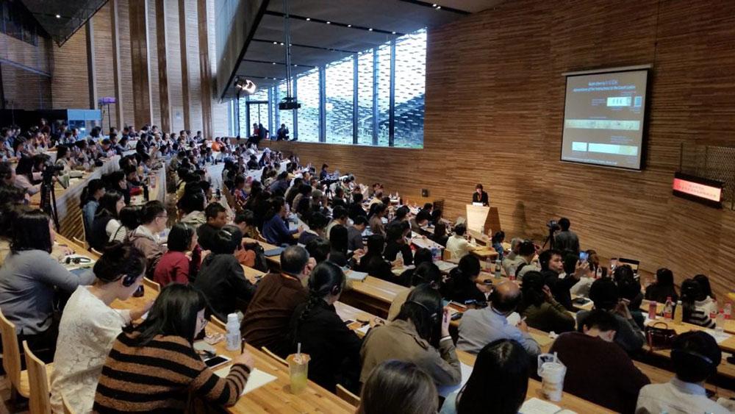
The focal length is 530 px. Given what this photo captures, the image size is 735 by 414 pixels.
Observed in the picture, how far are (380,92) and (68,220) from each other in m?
10.6

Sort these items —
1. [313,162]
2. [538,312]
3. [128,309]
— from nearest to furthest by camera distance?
[128,309] → [538,312] → [313,162]

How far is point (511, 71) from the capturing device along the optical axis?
12148 mm

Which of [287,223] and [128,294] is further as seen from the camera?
[287,223]

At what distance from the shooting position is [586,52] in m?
10.4

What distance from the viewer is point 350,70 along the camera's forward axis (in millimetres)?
17516

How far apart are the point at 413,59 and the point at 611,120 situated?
664 centimetres

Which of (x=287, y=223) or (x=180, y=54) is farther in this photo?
(x=180, y=54)

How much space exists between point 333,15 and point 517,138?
5091 millimetres

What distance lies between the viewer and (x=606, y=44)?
993cm

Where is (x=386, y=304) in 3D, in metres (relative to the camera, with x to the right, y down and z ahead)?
(0.18, 0.90, 4.85)

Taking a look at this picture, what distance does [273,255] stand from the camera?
19.3ft

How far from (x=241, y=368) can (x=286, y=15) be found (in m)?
9.55

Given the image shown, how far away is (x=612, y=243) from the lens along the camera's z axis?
10.2 metres

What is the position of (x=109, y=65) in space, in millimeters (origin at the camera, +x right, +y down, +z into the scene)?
(-9925, -5422, 20281)

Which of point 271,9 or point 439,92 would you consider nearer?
point 271,9

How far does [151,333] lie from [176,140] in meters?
15.7

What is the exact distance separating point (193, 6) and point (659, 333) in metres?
20.8

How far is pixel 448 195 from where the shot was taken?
14.0 meters

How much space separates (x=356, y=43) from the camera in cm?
1516

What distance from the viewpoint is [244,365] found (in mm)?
2617

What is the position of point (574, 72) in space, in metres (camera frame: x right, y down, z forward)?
(4.13, -2.68, 10.53)

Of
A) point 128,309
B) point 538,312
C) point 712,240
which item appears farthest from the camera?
point 712,240
